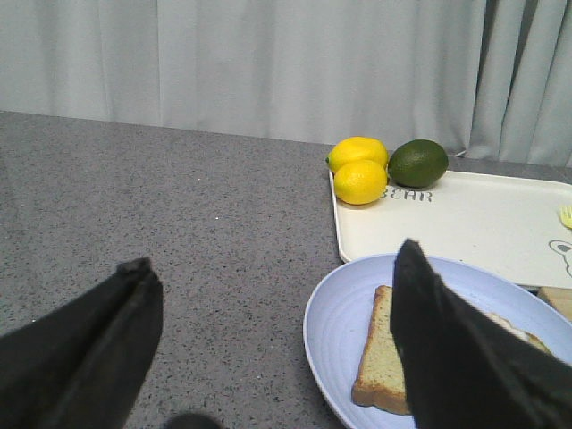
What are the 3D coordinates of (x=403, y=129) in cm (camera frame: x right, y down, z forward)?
(20.0, -11.2, 75.3)

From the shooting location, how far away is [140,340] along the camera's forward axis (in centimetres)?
9.3

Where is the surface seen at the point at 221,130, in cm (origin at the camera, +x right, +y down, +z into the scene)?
(-11.4, -11.0, 75.8)

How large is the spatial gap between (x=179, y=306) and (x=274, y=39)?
461 mm

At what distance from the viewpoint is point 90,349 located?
0.249 feet

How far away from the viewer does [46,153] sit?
24.63 inches

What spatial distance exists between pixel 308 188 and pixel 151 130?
30.7cm

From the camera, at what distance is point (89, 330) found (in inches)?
2.97

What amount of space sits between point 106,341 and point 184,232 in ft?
1.345

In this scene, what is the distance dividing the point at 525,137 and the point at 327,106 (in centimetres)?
33.8

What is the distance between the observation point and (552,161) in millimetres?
769

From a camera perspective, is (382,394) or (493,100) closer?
(382,394)

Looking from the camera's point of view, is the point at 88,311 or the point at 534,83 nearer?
the point at 88,311

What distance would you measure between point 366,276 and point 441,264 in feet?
0.252

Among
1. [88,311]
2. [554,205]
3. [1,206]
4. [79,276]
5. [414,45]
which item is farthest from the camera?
[414,45]

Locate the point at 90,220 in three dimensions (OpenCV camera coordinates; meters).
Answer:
(-0.216, 0.028, 0.485)

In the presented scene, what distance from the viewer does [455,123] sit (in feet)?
2.407

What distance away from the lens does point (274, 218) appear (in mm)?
525

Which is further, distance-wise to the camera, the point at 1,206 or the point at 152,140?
the point at 152,140

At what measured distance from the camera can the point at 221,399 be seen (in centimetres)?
30.5

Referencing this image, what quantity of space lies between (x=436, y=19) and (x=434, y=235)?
1.132 feet

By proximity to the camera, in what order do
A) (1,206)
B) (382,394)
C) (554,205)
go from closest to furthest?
(382,394)
(1,206)
(554,205)

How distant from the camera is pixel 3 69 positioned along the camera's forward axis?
28.36 inches
